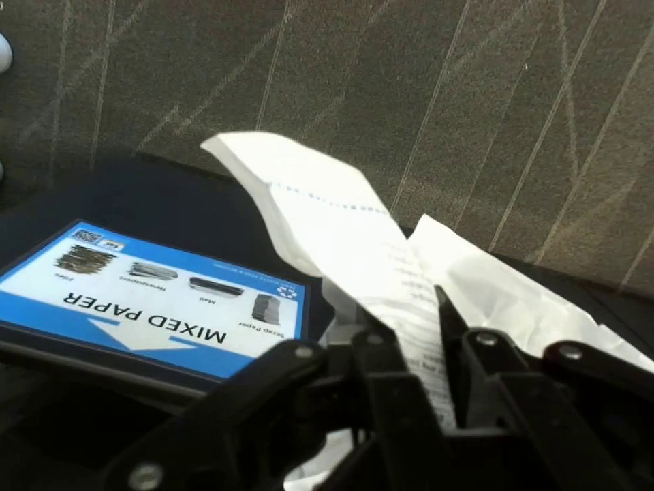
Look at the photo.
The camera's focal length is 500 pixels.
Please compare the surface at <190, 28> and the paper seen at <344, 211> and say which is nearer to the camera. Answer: The closer one is the paper seen at <344, 211>.
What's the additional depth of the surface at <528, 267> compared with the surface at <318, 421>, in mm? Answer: The gap is 927 millimetres.
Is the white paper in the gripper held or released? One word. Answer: Held
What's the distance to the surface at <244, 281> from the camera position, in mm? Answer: It's 576 millimetres away.
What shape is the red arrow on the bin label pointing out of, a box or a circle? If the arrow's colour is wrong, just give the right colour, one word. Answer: White
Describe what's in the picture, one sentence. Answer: A black gripper holds crumpled white paper with some printing on it, next to a dark bin with a blue and white mixed paper recycling label, on a grey-brown patterned carpet.
